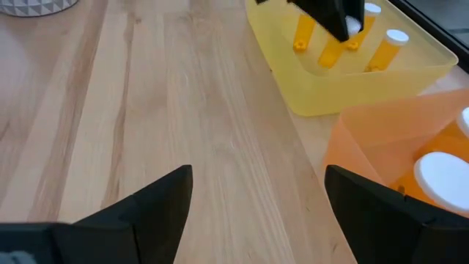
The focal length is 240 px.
<question>Figure out the distance from the fingertips to the round white cap at (x=396, y=36).
(1) 166 millimetres
(2) 96 millimetres
(3) 289 millimetres
(4) 55 millimetres</question>
<answer>(3) 289 millimetres</answer>
<question>Figure out the distance from the fingertips to the orange bin at (x=382, y=132).
(1) 405 millimetres
(2) 199 millimetres</question>
<answer>(2) 199 millimetres</answer>
